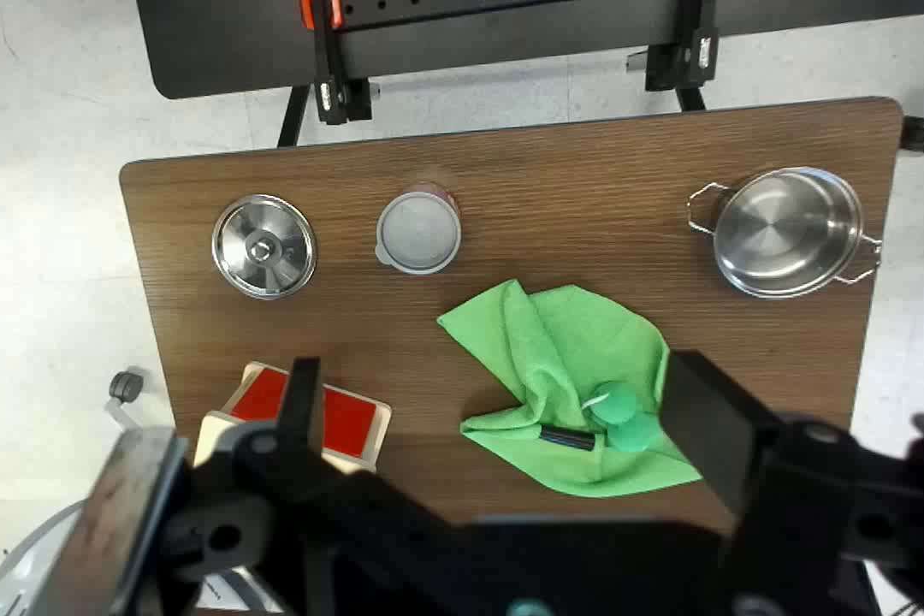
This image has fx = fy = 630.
spatial distance the steel pot at (786, 231) to the brown table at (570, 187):
17.0 centimeters
closer to camera (the steel pot vs the round metal lid):
The steel pot
width of the lidded can:
6.9 centimeters
3D dist the round metal lid at (263, 247) to the crumpled green cloth at (586, 334):
30.7 centimeters
